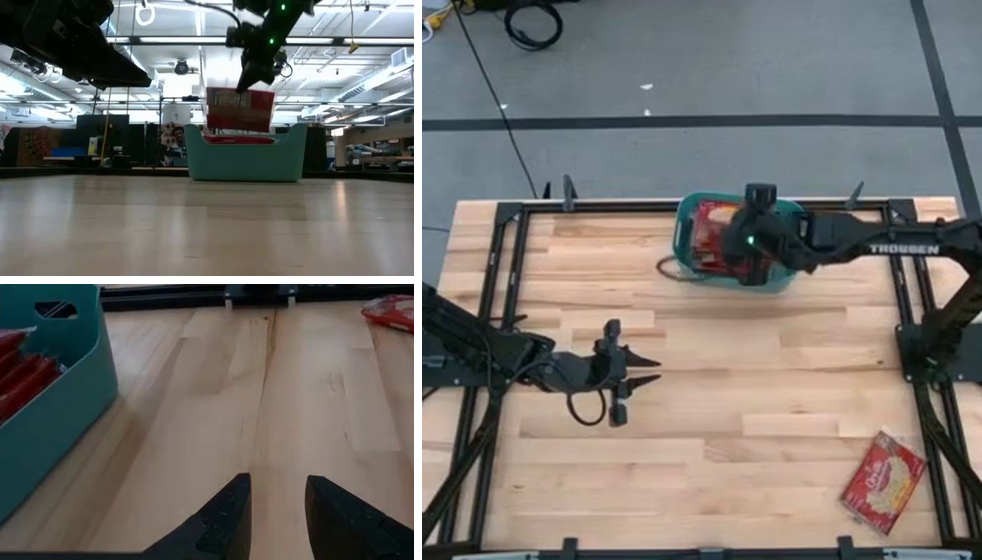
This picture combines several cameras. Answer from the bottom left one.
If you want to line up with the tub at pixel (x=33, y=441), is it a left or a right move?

left

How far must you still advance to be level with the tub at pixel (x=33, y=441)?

16 cm

